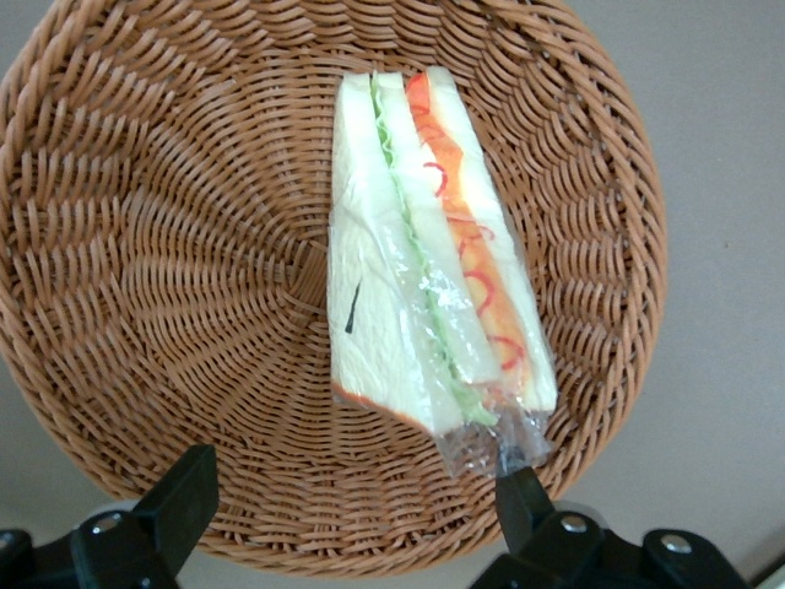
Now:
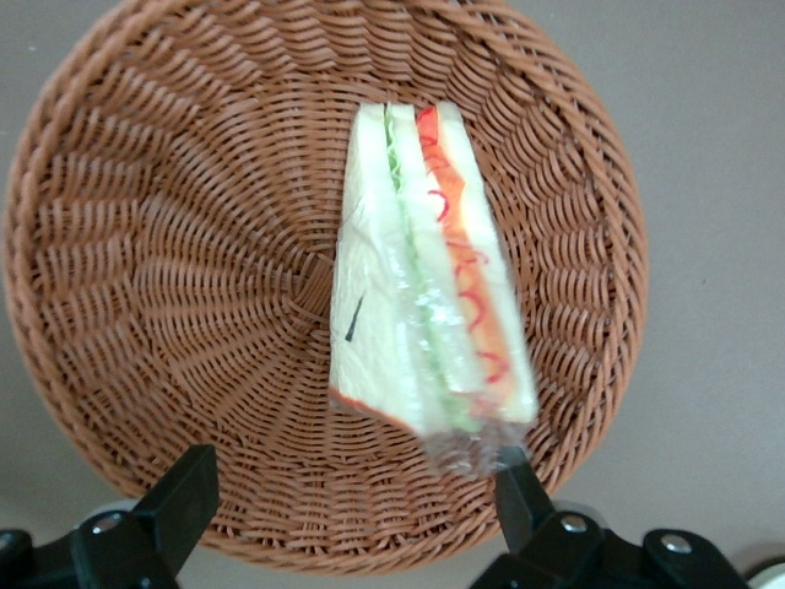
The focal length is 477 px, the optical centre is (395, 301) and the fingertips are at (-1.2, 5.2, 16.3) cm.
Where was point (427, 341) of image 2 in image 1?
[432, 328]
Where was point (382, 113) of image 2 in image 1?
[367, 83]
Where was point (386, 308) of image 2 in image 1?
[386, 295]
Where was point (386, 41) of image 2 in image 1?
[368, 4]
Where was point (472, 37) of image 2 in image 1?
out of view
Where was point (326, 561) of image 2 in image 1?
[340, 563]
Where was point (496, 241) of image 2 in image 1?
[500, 214]
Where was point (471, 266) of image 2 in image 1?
[476, 243]
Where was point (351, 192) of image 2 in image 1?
[340, 171]
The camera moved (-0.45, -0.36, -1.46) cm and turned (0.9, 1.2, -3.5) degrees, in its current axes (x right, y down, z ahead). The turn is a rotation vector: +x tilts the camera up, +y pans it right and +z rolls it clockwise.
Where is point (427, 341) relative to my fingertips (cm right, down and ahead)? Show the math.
Match in image 1: (432, 328)
Lens distortion: small
With the camera's turn undone = (432, 328) rotated by (-0.9, -1.2, 3.5) degrees = (420, 337)
Shift in x = 420 - 427 = -7 px, too small to triangulate
Depth by eye ≈ 15.1 cm
Right of the camera = (x - centre x) × depth / focal length = (427 - 395) × 15.1 / 477 = 1.0 cm
Down from the camera = (y - centre y) × depth / focal length = (341 - 301) × 15.1 / 477 = 1.3 cm
From the fingertips = (right, down, depth) - fingertips = (1.0, 1.3, 15.1) - (-1.2, 5.2, 16.3) = (2.2, -3.9, -1.2) cm
Between the fingers? no
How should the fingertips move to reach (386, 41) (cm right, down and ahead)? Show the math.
Match in image 1: (368, 4)
Lens distortion: small
With the camera's turn undone = (368, 4) rotated by (-0.9, -1.2, 3.5) degrees = (376, 13)
Shift in y = 13 - 41 = -28 px
Pixels from centre = 13 - 301 = -288 px
Depth = (focal length × move down - pixels from centre × move ahead) / shift = (477 × (-0.36) - (-288) × (-1.46)) / (-28) = (-171.72 - 420.48) / (-28) = -592.2 / (-28) = 21.2 cm
Right of the camera = (x - centre x) × depth / focal length = (386 - 395) × 21.2 / 477 = -0.4 cm
Down from the camera = (y - centre y) × depth / focal length = (41 - 301) × 21.2 / 477 = -11.6 cm
From the fingertips = (right, down, depth) - fingertips = (-0.4, -11.6, 21.2) - (-1.2, 5.2, 16.3) = (0.8, -16.8, 4.9) cm
Between the fingers? no
